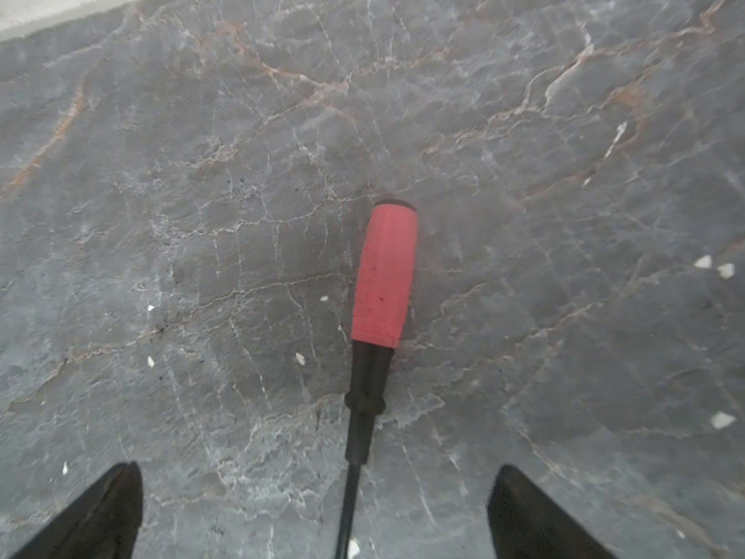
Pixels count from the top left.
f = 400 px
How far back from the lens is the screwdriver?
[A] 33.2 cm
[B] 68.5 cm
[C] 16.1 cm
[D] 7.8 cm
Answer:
C
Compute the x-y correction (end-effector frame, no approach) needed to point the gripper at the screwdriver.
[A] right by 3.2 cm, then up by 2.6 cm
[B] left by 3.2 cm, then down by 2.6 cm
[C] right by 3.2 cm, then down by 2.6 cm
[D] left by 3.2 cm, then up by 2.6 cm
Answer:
A
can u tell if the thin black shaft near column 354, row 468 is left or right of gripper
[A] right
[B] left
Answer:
A
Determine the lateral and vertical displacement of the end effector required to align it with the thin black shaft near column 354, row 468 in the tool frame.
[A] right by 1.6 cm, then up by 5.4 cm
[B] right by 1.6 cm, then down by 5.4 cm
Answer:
B
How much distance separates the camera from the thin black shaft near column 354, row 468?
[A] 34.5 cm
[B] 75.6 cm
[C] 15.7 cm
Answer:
C
